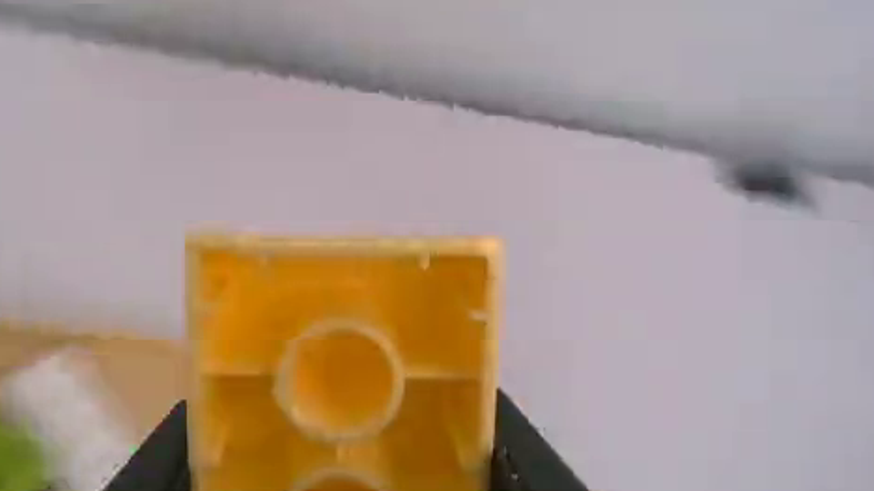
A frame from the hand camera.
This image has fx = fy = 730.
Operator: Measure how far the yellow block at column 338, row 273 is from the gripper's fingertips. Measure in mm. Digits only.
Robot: 33
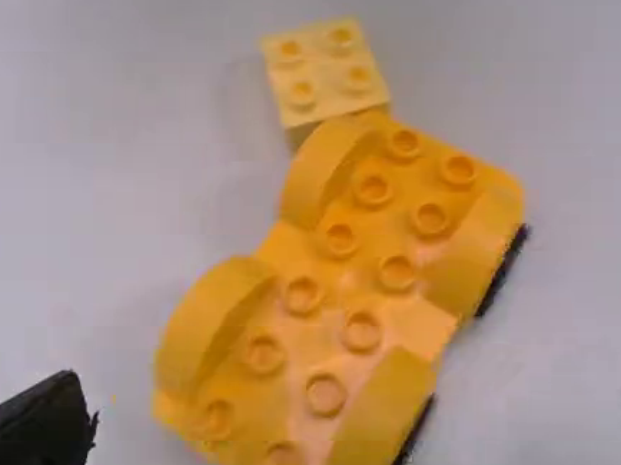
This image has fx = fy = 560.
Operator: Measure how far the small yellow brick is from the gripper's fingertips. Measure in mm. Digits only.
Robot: 100
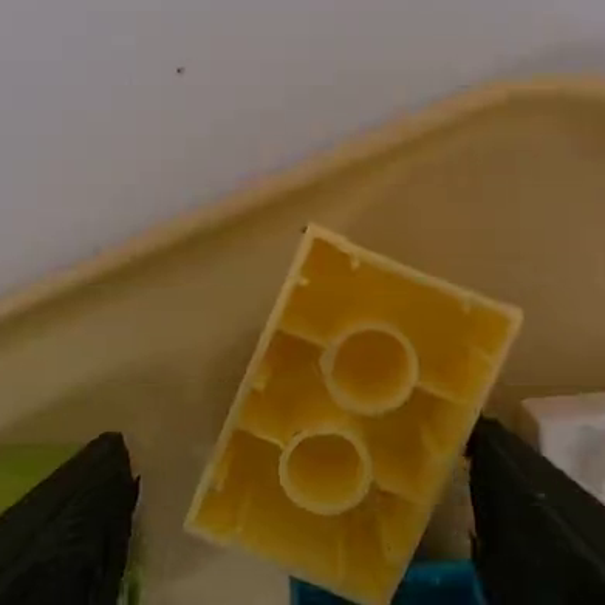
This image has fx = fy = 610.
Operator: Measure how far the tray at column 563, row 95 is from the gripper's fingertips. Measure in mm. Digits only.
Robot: 74
